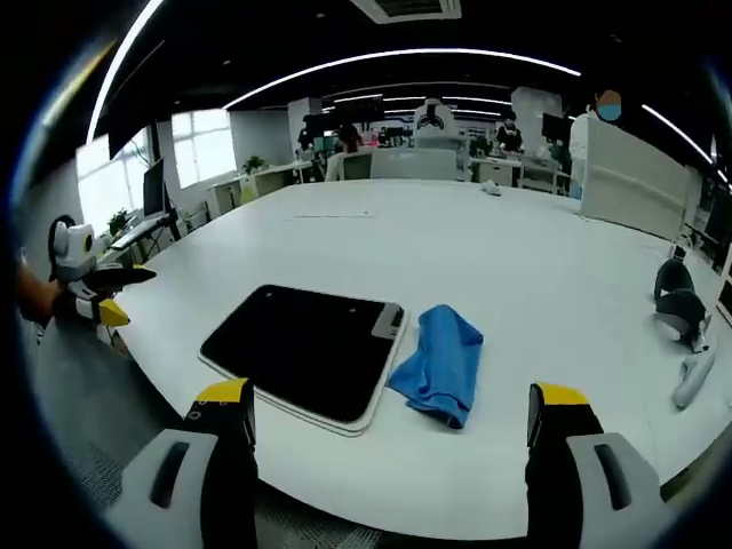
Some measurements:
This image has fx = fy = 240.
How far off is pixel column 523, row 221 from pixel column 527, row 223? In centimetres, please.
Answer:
1.8
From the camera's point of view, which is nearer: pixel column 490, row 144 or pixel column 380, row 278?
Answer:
pixel column 380, row 278
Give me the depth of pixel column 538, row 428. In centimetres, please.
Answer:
6.1
